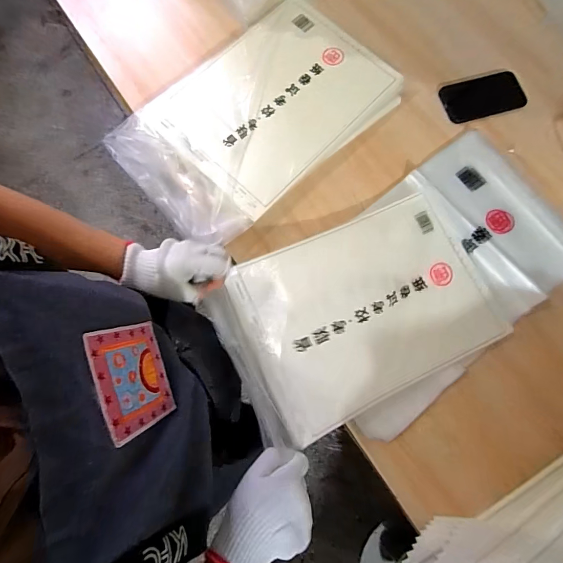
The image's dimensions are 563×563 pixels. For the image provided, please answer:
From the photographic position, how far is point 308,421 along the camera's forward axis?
484mm

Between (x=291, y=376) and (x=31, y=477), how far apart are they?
351 millimetres

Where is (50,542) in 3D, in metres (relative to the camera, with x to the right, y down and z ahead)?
(-0.121, 0.137, 0.188)

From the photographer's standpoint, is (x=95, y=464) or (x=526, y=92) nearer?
(x=95, y=464)

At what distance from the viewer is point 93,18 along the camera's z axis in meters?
0.686

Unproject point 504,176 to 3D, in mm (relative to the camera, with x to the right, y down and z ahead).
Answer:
(385, -182, 630)

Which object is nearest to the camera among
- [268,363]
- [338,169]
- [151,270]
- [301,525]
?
[301,525]

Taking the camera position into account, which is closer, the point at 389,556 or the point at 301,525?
the point at 301,525

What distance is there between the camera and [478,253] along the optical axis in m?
0.586

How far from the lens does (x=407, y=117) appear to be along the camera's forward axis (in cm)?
64.9

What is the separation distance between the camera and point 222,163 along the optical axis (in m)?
0.580

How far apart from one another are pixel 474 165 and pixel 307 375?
462mm

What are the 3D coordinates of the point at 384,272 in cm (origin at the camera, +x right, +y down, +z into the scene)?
(16.1, -1.4, 56.7)

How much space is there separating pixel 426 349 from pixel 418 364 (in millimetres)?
25

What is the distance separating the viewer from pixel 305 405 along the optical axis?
0.495m

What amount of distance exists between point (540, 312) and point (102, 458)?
0.644m

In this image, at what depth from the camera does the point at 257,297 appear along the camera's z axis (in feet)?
1.684

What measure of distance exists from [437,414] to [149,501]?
451 mm

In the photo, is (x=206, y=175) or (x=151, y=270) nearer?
(x=151, y=270)

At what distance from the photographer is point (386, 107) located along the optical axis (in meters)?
0.644

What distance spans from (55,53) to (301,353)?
74.56 inches

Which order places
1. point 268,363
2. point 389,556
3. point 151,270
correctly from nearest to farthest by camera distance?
point 151,270, point 268,363, point 389,556

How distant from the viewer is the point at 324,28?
65.6 cm
